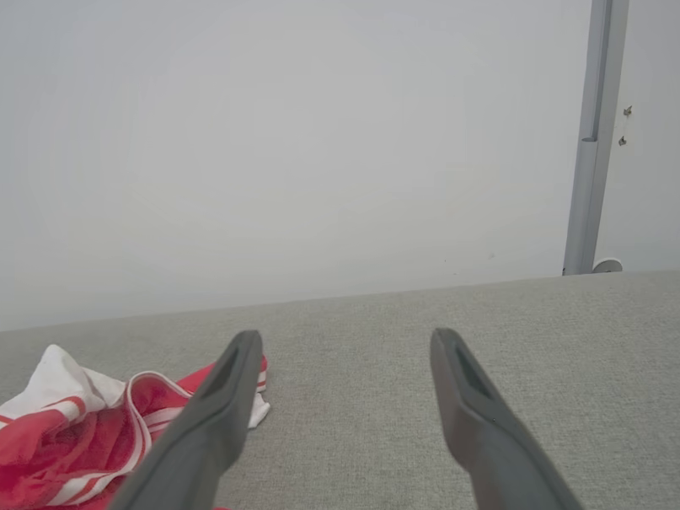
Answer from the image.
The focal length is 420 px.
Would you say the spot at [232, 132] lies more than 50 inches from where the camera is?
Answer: No.
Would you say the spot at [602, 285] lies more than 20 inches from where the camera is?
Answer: No.
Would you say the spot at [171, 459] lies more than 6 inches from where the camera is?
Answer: No.
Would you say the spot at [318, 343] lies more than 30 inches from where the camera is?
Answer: No.
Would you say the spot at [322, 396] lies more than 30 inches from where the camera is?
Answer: No.
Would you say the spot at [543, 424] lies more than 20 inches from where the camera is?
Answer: No.
